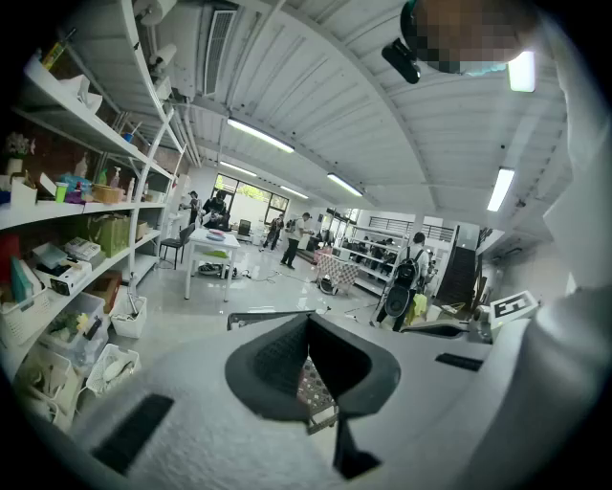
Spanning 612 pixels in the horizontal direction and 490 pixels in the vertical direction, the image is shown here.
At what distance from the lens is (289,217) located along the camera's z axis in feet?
18.59

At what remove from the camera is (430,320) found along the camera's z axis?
2.56 metres

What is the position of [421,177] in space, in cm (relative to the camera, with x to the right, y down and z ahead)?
(234.4, -139.6, 233.5)

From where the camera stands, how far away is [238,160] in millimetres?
3786

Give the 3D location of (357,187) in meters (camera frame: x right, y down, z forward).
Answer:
(1.452, -1.684, 3.852)

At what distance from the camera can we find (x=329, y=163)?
3.17 m

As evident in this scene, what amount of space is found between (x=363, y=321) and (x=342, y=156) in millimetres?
3262

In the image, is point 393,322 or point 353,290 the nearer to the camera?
point 393,322

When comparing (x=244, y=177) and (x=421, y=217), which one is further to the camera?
(x=244, y=177)

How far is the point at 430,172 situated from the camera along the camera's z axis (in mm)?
2065

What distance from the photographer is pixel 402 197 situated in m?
3.58

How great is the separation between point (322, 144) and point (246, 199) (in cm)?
389.3

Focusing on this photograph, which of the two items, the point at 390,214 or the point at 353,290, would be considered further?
the point at 390,214

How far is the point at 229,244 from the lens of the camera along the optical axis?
1.69 m

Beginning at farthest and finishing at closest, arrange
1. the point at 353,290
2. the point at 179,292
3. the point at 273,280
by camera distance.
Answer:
1. the point at 353,290
2. the point at 273,280
3. the point at 179,292

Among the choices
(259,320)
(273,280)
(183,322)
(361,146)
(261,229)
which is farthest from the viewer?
(261,229)

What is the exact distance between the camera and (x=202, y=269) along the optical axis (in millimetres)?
2233

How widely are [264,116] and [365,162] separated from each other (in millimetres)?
2165

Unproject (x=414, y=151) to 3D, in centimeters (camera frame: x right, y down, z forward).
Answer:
(160.0, -139.6, 161.9)

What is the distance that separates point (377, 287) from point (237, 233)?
18.283 ft

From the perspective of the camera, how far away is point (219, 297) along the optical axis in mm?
1805

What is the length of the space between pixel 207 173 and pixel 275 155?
3.04 metres

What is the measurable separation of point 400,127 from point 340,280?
9.600 ft
